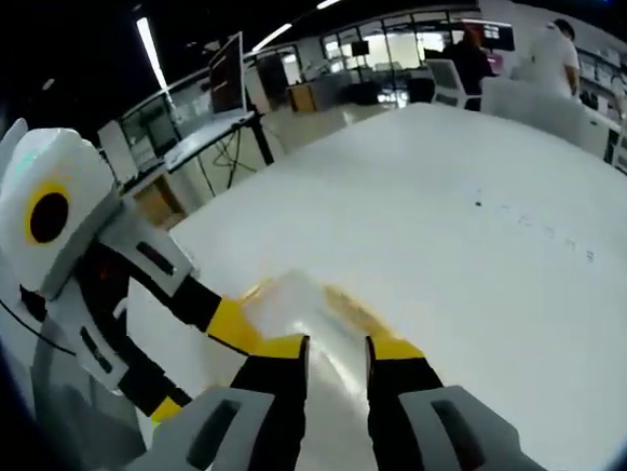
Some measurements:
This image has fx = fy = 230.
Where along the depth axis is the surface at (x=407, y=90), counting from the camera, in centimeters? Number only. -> 333.9
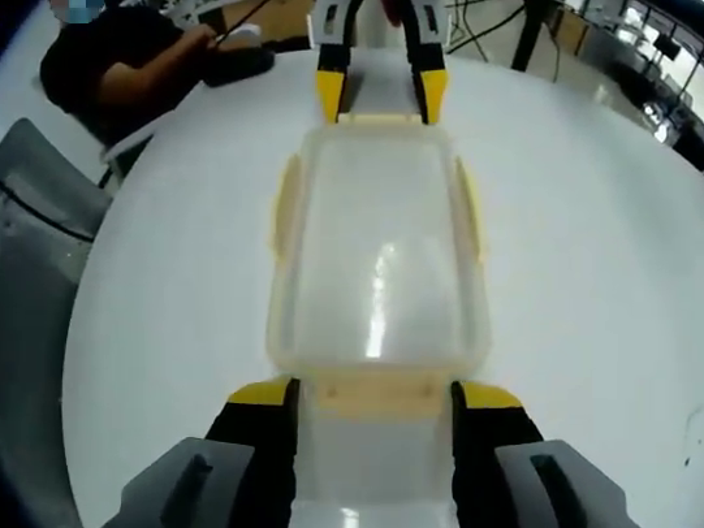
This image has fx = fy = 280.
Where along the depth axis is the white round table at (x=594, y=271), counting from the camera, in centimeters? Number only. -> 13.6
